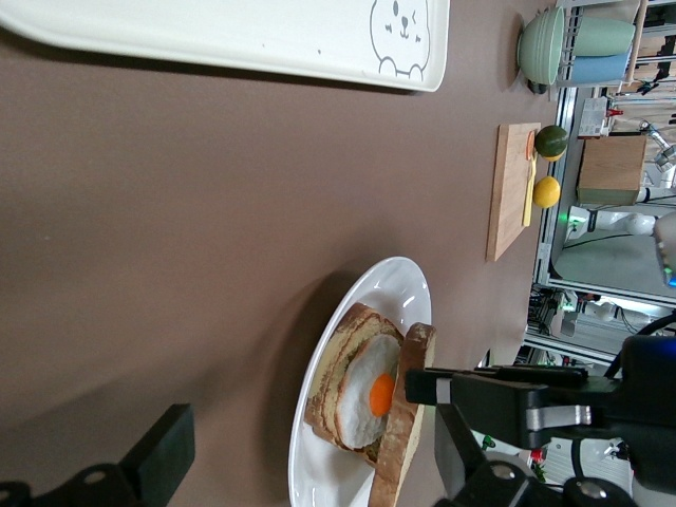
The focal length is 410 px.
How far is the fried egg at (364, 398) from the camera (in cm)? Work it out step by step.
Actual span ≈ 8.8 cm
Edges: (356, 449), (375, 336)
Span in the image = √((375 − 356)² + (449 − 336)²) = 115 px
Distance from the camera = focal length × actual span / span in the image = 410 × 8.8 / 115 = 31.4 cm
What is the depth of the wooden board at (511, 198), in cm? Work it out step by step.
Actual span ≈ 23.2 cm
Edges: (506, 248), (519, 124)
Span in the image = √((519 − 506)² + (248 − 124)²) = 125 px
Distance from the camera = focal length × actual span / span in the image = 410 × 23.2 / 125 = 76.1 cm
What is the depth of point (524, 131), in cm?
77.6
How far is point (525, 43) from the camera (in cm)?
67.4
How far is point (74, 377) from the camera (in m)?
0.157
